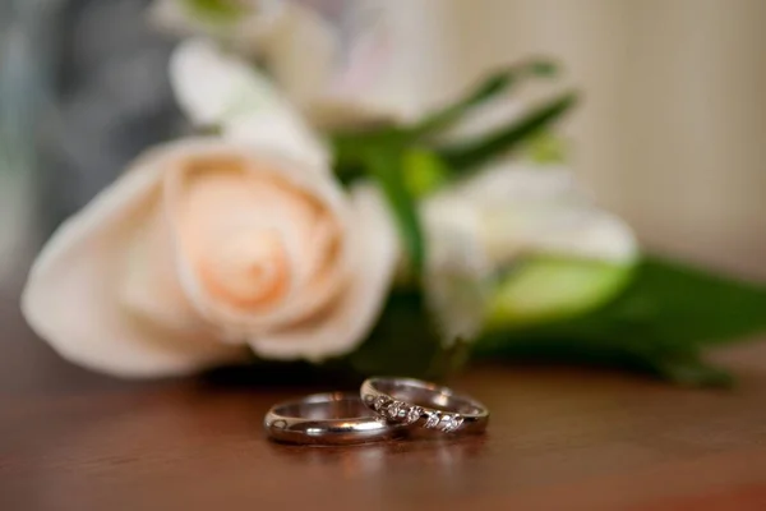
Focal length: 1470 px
depth to the green leaf at pixel [483, 95] (m)	0.319
nearer of the wedding ring at pixel [327, 420] and the spot at [287, 378]	wedding ring at pixel [327, 420]
measured depth of the rose petal at pixel [96, 288] (m)	0.268
distance camera to the white flower at pixel [217, 244] (m)	0.262
the spot at [266, 215] depth from viewpoint (m)	0.266
